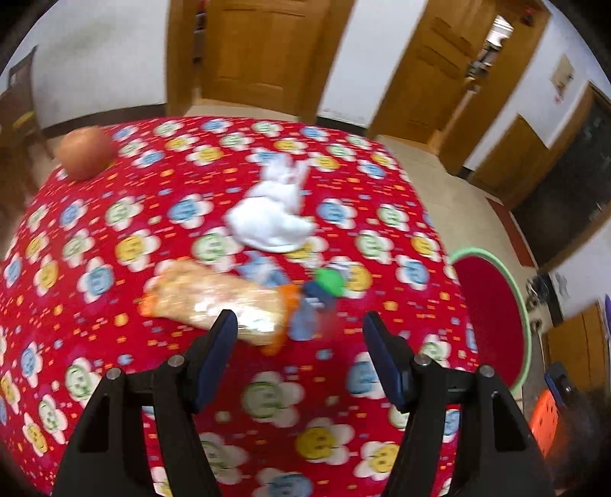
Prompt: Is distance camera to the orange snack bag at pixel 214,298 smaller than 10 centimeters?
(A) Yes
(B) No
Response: B

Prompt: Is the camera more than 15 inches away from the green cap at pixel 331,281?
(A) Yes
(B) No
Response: B

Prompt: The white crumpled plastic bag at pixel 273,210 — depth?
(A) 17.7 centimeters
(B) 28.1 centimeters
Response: A

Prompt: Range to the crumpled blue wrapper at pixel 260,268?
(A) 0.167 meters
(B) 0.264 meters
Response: A

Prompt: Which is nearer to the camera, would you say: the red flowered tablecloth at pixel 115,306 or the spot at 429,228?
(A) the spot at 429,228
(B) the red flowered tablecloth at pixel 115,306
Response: B

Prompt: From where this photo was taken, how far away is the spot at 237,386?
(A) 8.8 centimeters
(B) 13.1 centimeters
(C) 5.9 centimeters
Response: B

